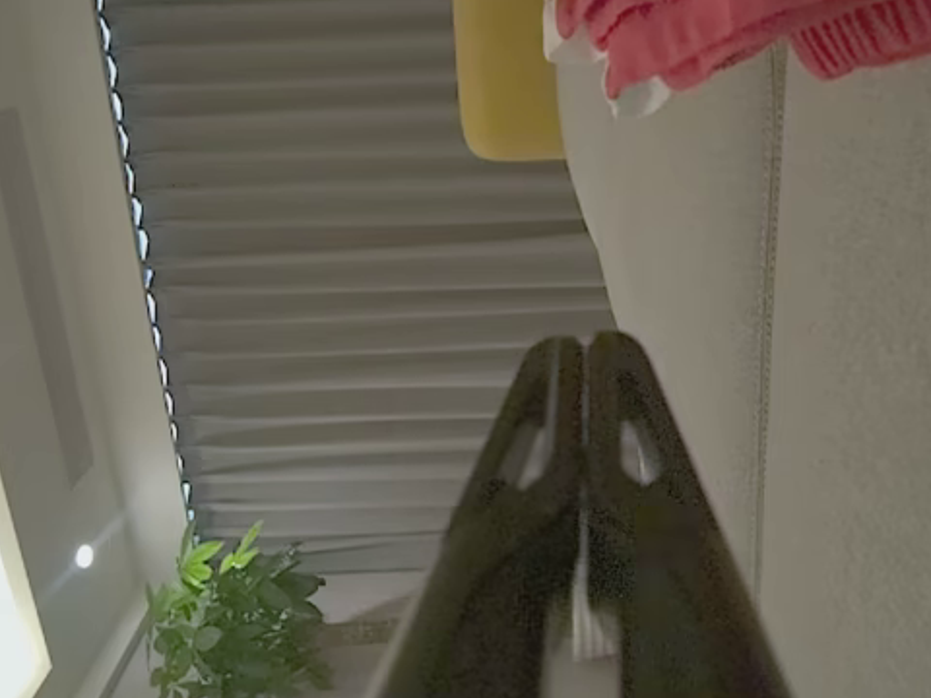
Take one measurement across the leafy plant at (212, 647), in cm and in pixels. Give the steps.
Physical span ≈ 73.2 cm
Edge pixels: (155, 694), (306, 572)
Apparent span = √((306 − 155)² + (694 − 572)²) = 194 px
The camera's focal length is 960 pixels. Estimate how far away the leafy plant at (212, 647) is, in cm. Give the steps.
Depth = focal length × physical span ÷ apparent span = 960 × 73.2 ÷ 194 = 362.2 cm
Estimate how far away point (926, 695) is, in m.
0.27
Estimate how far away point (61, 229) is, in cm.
392.1
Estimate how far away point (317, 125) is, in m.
3.89
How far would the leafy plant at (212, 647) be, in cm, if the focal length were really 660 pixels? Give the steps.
Depth = focal length × physical span ÷ apparent span = 660 × 73.2 ÷ 194 = 249.0 cm
